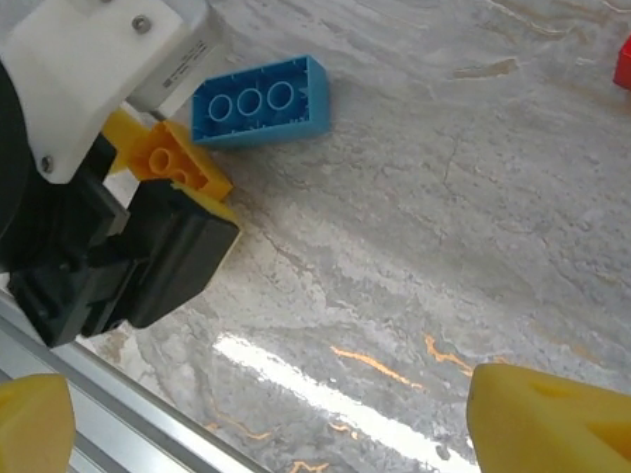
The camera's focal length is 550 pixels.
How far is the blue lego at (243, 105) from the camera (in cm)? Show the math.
Actual size ~ 6.6 cm
Opposite edges: (193, 113), (328, 94)
Apparent size = sqrt((328 - 193)**2 + (113 - 94)**2) = 136 px
Depth = focal length * actual size / apparent size = 550 * 6.6 / 136 = 26.7 cm
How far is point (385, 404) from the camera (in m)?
0.224
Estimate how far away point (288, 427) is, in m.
0.243
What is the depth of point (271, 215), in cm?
26.3
